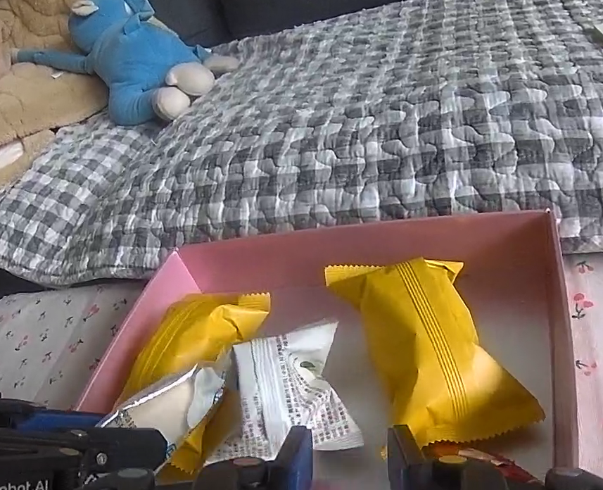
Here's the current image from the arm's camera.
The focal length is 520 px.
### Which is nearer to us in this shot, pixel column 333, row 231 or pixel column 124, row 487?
pixel column 124, row 487

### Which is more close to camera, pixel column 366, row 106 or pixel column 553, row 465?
pixel column 553, row 465

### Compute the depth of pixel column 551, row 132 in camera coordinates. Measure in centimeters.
29.8 cm

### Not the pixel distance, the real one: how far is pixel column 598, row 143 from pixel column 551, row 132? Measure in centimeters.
3.1 cm

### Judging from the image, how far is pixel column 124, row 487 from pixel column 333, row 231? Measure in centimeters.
25.0 cm

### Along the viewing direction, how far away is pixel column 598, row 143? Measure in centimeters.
28.1 cm

